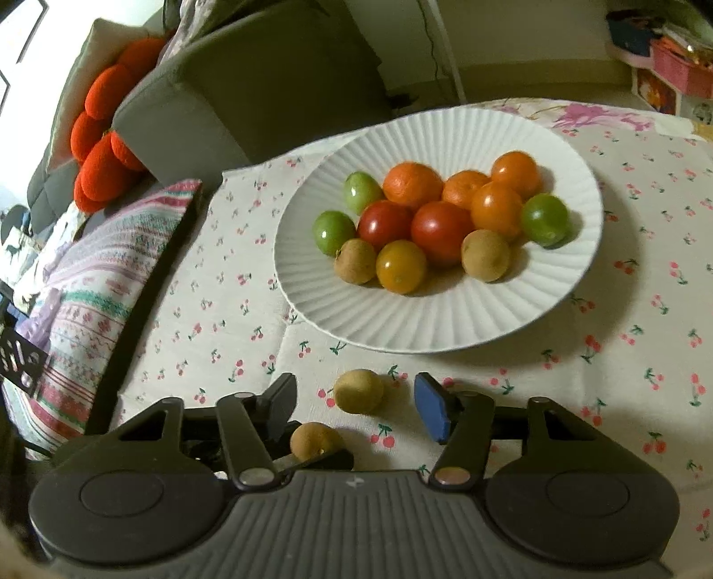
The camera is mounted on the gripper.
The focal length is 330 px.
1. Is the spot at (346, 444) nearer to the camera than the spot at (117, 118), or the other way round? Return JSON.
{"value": "spot at (346, 444)"}
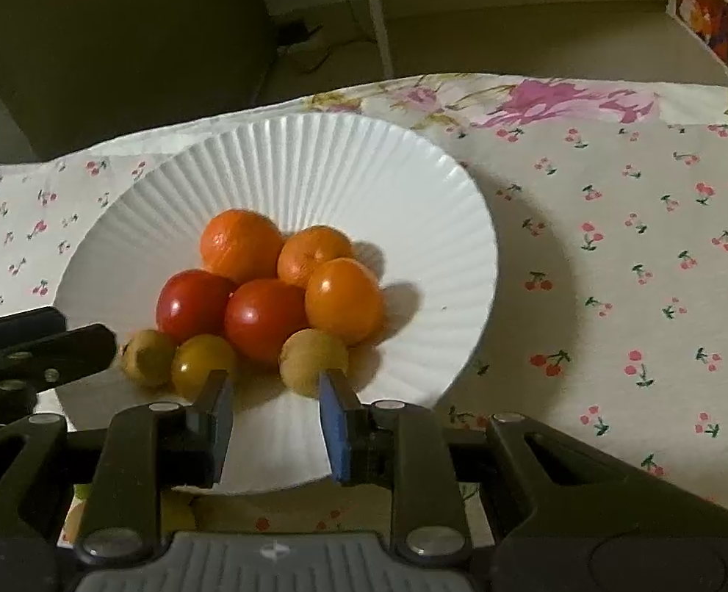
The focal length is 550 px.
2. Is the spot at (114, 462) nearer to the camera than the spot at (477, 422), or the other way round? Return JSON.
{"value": "spot at (114, 462)"}
